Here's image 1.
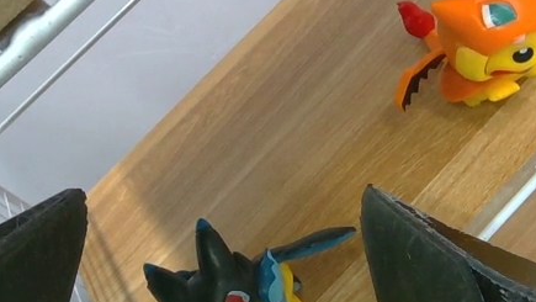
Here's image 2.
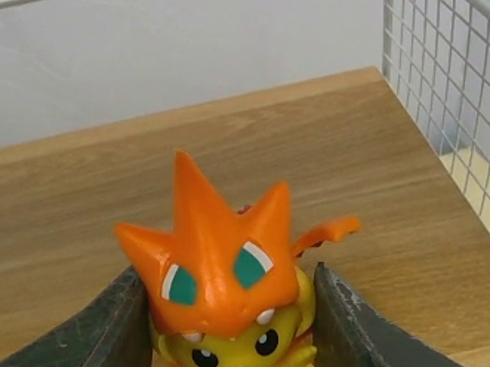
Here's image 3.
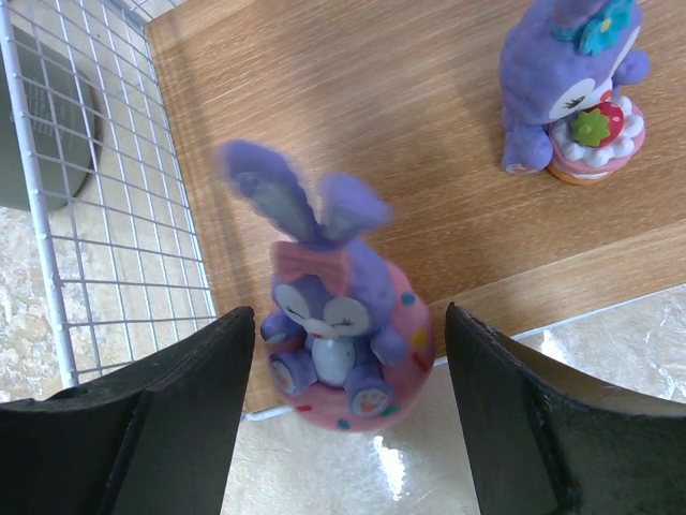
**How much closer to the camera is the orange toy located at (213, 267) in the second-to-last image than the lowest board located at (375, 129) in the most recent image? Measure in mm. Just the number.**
47

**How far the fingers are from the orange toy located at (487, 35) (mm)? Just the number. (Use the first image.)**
117

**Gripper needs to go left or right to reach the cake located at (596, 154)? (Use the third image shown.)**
right

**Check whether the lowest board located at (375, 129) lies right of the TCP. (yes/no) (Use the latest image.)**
yes

